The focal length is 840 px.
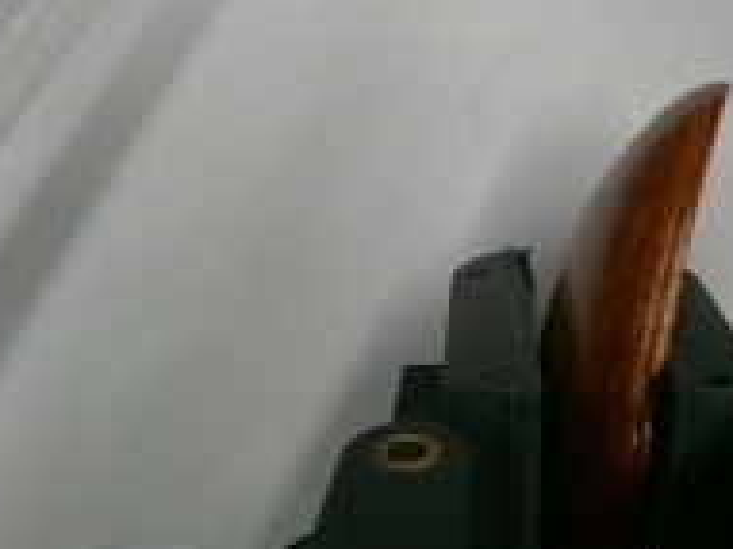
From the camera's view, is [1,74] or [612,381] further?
[1,74]

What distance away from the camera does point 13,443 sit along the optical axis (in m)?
0.11

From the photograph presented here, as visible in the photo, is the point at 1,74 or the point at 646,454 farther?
the point at 1,74

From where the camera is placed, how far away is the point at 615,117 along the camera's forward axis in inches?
5.10

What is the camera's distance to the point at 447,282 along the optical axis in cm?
11.9

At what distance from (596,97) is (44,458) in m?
0.10

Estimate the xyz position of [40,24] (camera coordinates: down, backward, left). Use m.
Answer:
(-0.039, -0.138, 0.050)

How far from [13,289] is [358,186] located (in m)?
0.05

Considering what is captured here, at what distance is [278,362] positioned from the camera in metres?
0.11

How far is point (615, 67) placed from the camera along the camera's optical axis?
0.439 ft

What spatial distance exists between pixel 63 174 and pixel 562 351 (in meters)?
0.08

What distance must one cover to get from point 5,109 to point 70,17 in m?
0.02

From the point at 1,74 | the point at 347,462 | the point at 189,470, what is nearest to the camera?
the point at 347,462

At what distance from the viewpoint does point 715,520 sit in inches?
2.78

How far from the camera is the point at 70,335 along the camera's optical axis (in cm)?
11.7

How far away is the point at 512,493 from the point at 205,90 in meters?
0.09

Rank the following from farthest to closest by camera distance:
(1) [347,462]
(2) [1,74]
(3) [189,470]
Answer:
(2) [1,74] > (3) [189,470] > (1) [347,462]

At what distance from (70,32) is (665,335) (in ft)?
0.34

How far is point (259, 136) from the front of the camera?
0.424 feet

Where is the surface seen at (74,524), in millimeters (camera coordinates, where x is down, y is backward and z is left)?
(30, -107, 34)

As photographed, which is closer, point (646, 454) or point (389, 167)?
point (646, 454)

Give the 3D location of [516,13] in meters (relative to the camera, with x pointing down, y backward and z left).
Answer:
(-0.044, -0.138, -0.025)

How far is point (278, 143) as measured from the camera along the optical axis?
12.8 centimetres
